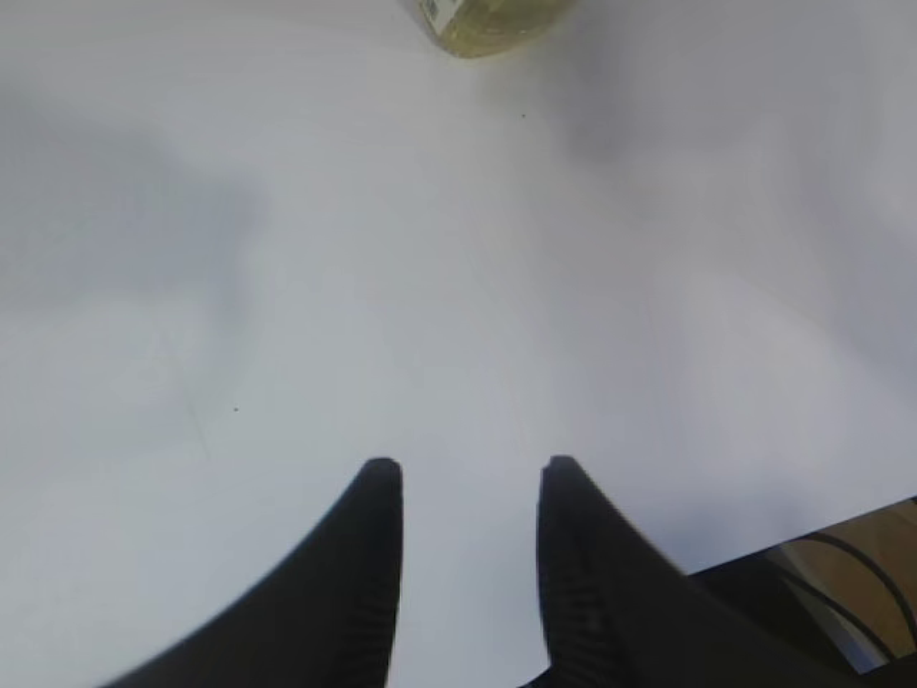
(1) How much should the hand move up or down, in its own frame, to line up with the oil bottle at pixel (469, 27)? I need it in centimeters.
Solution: 8.0 centimeters up.
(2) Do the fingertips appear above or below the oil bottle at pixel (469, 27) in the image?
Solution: Below.
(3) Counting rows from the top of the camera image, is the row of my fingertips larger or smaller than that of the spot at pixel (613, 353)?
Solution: Larger.
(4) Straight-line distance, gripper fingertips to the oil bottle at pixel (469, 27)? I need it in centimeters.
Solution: 20.7 centimeters.
